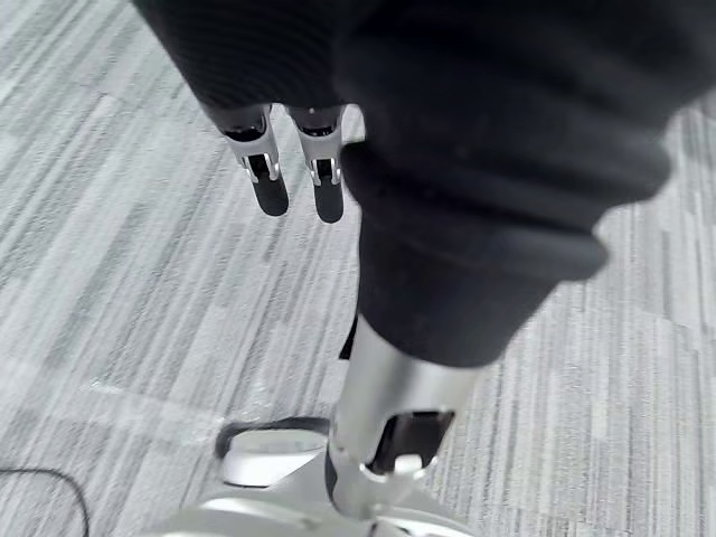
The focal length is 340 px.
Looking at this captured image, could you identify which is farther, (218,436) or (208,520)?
(218,436)

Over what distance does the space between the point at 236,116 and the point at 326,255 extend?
20.63 inches

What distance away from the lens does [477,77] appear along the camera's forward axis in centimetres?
4.0

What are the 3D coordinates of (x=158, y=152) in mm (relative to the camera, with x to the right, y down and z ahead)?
(-363, -217, 587)

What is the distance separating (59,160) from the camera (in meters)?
0.54

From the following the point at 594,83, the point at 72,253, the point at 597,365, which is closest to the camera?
the point at 594,83

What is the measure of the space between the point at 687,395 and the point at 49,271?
1288 millimetres

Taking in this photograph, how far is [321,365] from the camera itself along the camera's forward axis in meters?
0.56

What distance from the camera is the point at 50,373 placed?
46.6 centimetres

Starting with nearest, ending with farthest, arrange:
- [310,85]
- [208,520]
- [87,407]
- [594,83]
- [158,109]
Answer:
[594,83], [310,85], [208,520], [87,407], [158,109]

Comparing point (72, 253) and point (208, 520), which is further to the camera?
point (72, 253)

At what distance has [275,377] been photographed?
0.54 m

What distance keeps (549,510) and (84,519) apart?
2.385 feet

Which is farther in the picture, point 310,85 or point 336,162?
point 336,162

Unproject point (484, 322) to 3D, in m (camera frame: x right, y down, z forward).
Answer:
(0.019, 0.007, 0.056)

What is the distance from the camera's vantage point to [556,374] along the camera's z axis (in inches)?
27.47

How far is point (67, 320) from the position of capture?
1.599 feet

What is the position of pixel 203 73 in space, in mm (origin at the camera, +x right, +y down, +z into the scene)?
(-32, -39, 65)

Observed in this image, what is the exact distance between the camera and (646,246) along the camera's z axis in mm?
886

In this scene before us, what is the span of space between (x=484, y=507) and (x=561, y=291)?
46.8cm

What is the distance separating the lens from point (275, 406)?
20.80 inches

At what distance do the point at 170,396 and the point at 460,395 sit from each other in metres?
0.55

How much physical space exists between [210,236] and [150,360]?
8.35 inches
